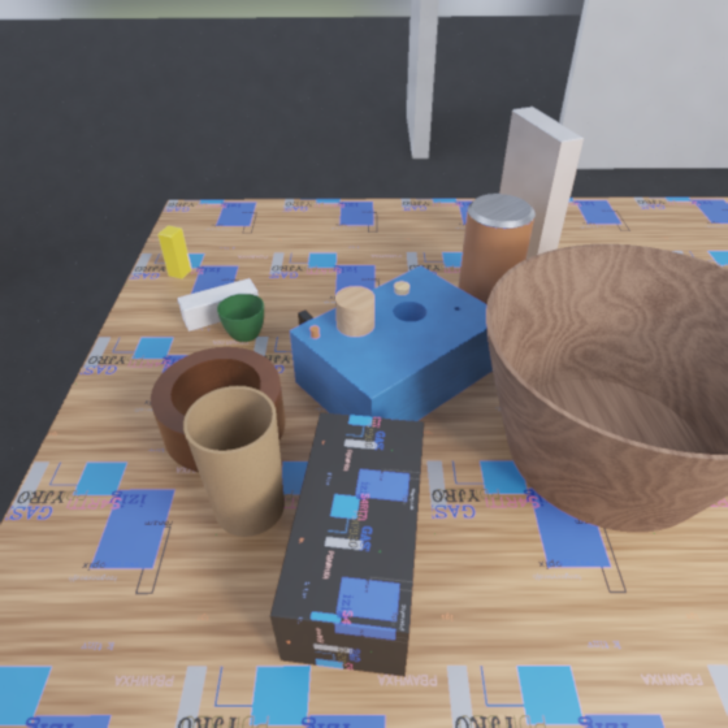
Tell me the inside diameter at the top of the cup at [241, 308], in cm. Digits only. 4.6
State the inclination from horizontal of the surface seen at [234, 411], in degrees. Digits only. 88
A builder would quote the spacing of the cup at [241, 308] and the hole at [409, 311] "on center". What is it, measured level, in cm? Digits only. 17.7
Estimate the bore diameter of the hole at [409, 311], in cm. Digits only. 3.2
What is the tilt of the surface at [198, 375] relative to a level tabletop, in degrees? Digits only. 90
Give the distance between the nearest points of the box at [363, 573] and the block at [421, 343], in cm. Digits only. 1.9
